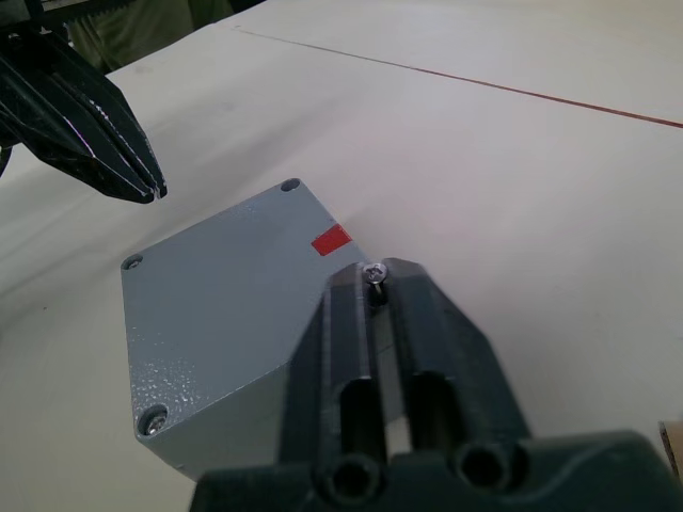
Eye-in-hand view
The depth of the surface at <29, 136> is 11.6 centimeters.
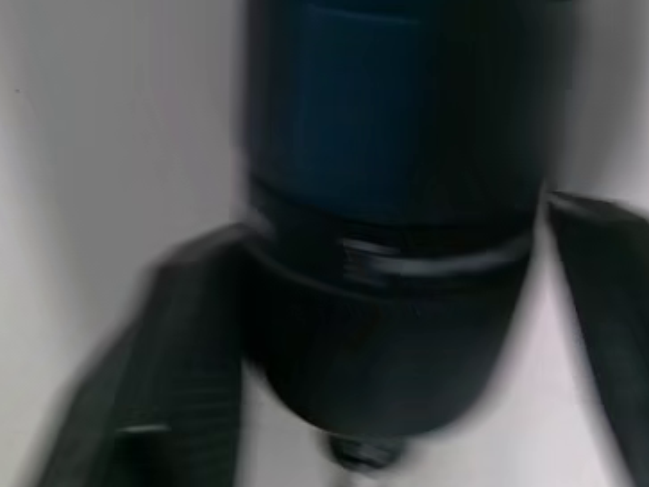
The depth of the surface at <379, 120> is 7.4 centimeters.
